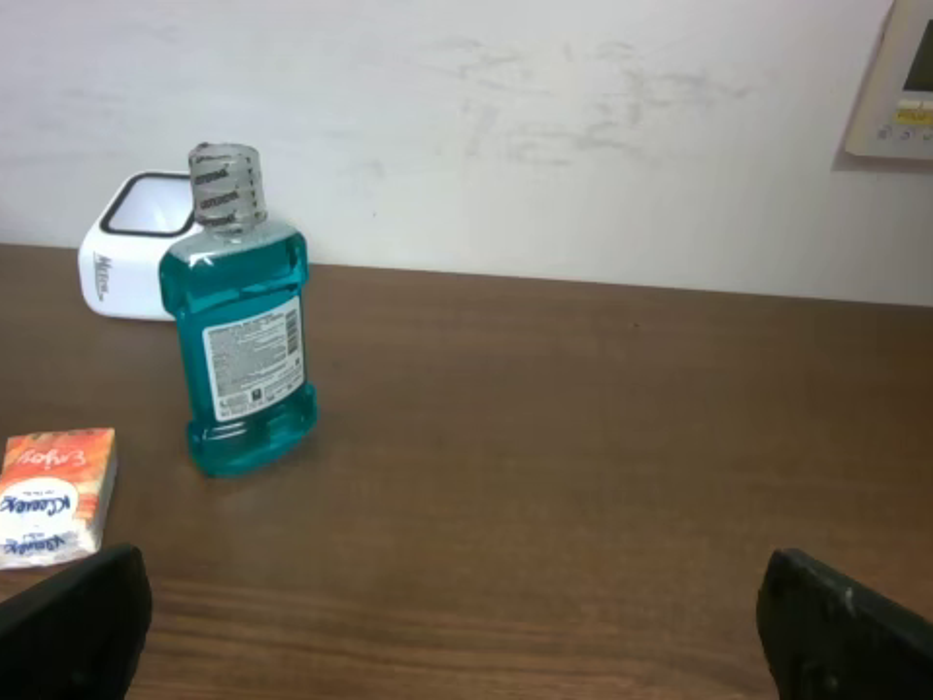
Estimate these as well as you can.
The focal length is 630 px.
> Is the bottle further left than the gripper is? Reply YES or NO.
YES
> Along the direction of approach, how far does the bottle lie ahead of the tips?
8.7 inches
